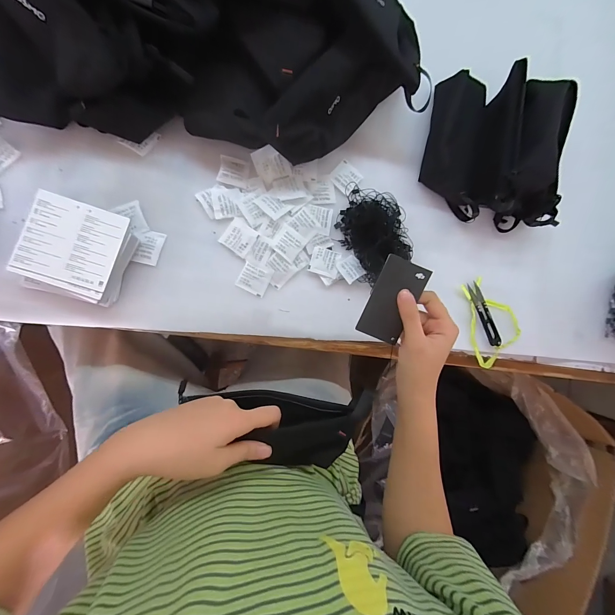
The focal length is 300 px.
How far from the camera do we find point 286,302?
16.47 inches

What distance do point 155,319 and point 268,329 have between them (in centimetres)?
14.1

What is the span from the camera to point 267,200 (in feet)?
1.35

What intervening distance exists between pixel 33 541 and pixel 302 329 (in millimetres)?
316

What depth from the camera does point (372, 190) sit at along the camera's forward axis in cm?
44.3

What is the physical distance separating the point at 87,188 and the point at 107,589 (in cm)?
41.4

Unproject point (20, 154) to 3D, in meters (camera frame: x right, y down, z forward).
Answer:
(-0.350, -0.186, 0.371)

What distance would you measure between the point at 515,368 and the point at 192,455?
487mm

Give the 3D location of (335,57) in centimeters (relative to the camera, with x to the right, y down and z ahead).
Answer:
(3.2, -29.0, 35.3)

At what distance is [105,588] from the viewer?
22.2 cm

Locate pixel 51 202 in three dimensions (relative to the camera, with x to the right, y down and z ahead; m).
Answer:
(-0.286, -0.118, 0.340)

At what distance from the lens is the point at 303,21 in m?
0.34

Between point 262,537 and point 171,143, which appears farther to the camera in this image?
point 171,143

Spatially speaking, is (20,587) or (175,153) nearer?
(20,587)

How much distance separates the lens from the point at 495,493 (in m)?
0.89

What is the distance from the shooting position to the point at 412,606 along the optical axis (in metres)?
0.21

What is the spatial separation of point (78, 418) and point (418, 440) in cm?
45.5

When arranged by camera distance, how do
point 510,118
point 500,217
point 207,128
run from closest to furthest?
point 207,128 → point 510,118 → point 500,217

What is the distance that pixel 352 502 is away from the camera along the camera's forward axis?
430 mm

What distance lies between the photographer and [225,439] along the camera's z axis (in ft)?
0.90

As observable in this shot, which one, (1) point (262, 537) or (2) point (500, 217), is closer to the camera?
(1) point (262, 537)

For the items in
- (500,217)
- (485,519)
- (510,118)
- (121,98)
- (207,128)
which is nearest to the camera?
(121,98)

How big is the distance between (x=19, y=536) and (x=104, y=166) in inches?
15.32
